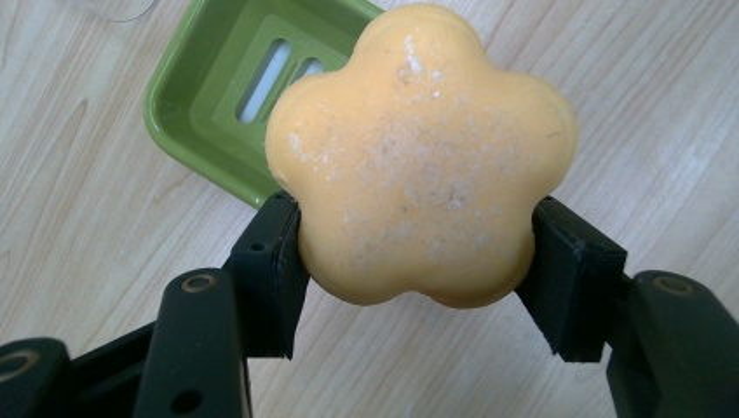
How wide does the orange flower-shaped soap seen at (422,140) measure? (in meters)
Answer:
I'd put it at 0.06 meters.
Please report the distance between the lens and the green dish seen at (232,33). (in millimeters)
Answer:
Roughly 164 millimeters.
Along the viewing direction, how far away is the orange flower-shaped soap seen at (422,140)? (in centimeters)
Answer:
6 centimeters.
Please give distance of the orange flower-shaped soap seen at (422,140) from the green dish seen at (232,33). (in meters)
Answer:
About 0.14 meters, straight-line.
